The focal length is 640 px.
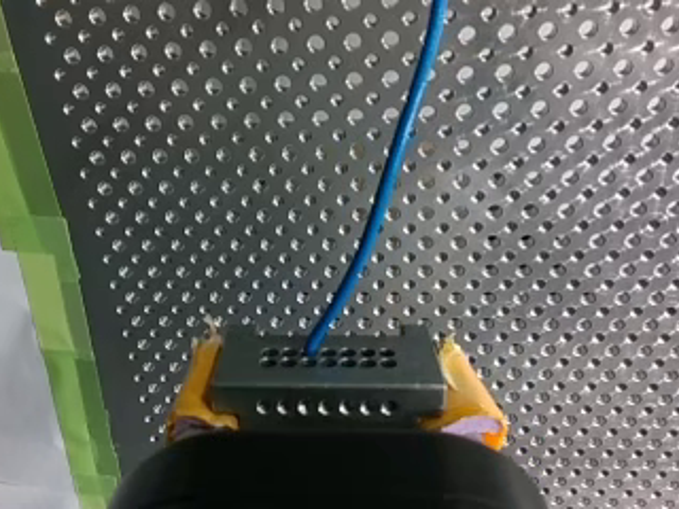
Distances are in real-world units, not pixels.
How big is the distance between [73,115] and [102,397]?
219 mm

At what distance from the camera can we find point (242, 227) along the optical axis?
404mm

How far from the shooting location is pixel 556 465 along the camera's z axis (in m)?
0.474

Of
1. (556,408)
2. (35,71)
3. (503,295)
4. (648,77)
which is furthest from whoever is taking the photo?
(556,408)

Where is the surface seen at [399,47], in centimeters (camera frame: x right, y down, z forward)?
(3.2, -11.0, 34.6)

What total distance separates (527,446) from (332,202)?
0.235m

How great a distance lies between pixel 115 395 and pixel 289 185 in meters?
0.224

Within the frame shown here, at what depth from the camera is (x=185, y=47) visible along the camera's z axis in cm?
35.5

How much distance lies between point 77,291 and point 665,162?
378 mm

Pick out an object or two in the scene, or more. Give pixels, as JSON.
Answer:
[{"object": "rigid connector", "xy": [329, 367]}, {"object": "cable", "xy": [385, 191]}]

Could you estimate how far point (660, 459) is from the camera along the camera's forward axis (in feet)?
1.518

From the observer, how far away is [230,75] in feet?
1.182

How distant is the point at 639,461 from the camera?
0.465m

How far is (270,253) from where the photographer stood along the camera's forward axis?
1.349ft

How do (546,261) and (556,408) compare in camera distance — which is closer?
(546,261)

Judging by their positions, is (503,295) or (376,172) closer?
(376,172)

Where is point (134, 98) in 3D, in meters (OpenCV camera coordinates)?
(-0.119, -0.091, 0.371)

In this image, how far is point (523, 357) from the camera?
432mm
